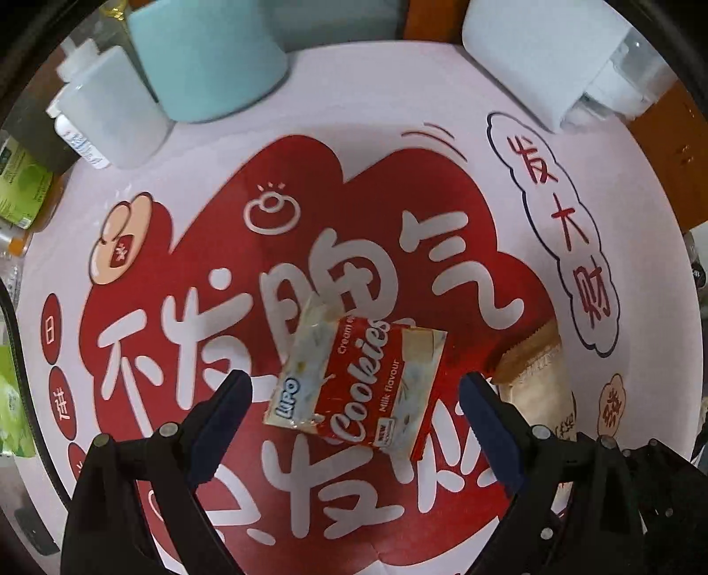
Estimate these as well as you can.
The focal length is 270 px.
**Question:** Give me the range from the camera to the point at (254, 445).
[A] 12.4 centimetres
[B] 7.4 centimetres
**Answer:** [A]

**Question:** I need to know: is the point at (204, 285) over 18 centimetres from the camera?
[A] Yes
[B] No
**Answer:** [B]

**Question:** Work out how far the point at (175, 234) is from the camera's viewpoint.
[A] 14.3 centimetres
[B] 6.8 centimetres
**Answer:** [A]

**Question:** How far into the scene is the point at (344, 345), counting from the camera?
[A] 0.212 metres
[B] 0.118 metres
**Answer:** [B]

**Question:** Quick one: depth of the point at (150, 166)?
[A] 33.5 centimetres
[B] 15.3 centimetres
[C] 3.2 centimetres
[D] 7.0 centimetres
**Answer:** [B]

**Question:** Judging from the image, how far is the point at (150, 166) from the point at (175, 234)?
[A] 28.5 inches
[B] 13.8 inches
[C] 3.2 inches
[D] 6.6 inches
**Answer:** [C]

